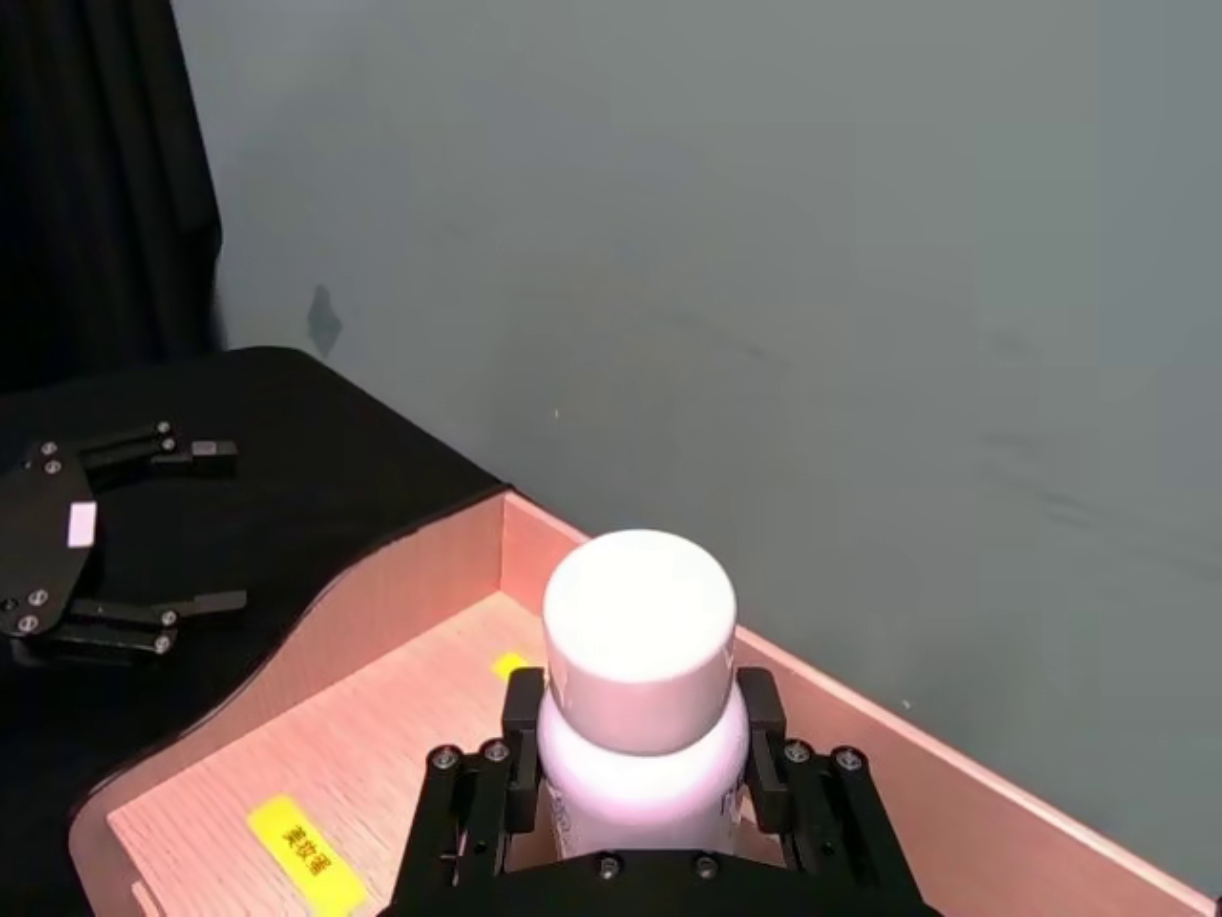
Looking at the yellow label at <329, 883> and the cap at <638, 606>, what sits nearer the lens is the cap.
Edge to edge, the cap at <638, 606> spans 0.031 meters.
